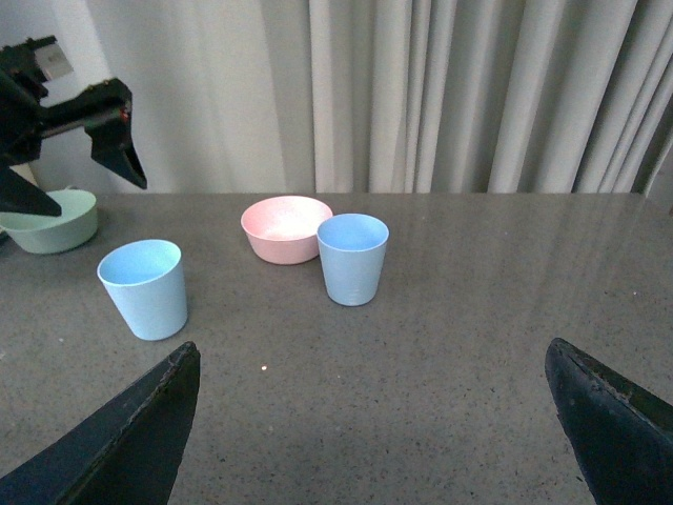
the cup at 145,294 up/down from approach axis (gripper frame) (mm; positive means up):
-154
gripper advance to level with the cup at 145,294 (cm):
24.2
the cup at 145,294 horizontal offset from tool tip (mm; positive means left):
186
